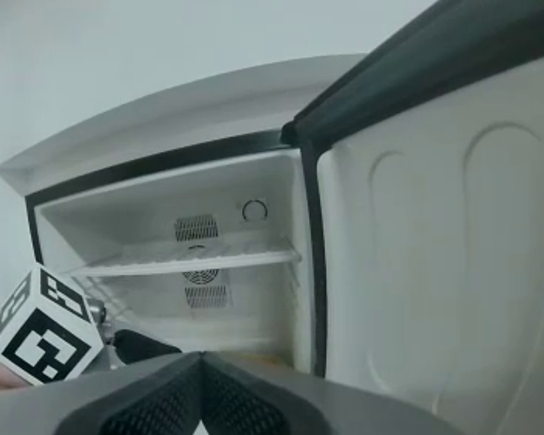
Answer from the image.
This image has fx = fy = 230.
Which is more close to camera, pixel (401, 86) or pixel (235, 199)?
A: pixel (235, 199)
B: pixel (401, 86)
B

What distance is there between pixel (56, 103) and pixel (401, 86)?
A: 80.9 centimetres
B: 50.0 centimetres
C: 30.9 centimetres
A

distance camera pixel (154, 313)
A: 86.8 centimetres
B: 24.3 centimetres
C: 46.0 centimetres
C

